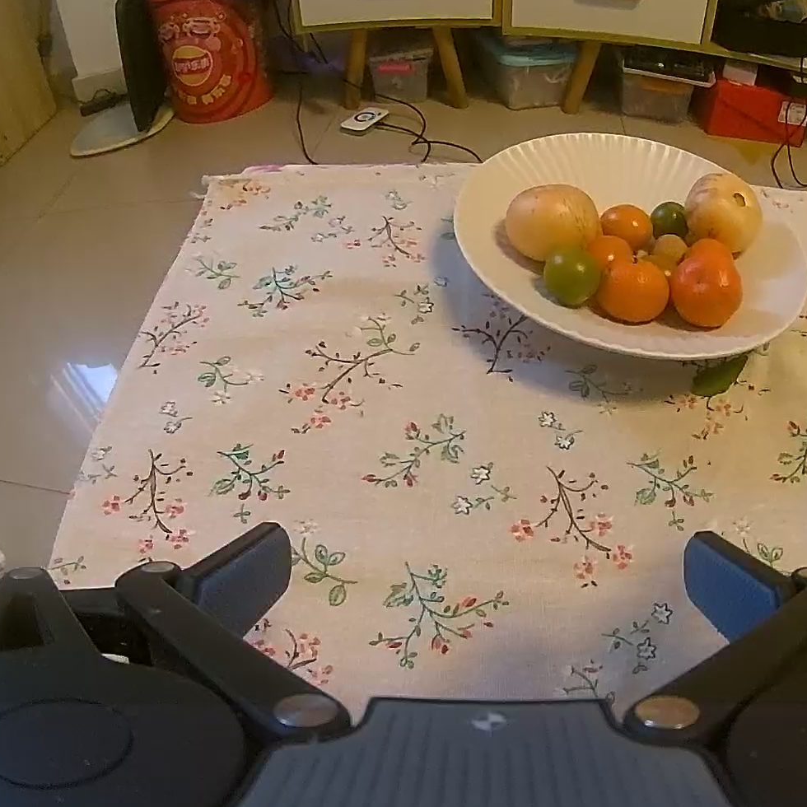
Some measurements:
Operator: Would the big tan round fruit located at (549, 220) be cut away before the middle if you cropped the photo bit by bit from its right side?
a: no
b: yes
Robot: b: yes
Operator: If the white ribbed plate located at (641, 171) gets towed away from the middle of the image, which side goes first, left or right?
a: right
b: left
Robot: a: right
Operator: From the point of view of a person staring straight into this camera, is the white ribbed plate located at (641, 171) toward their right or left?
a: left
b: right
Robot: a: left
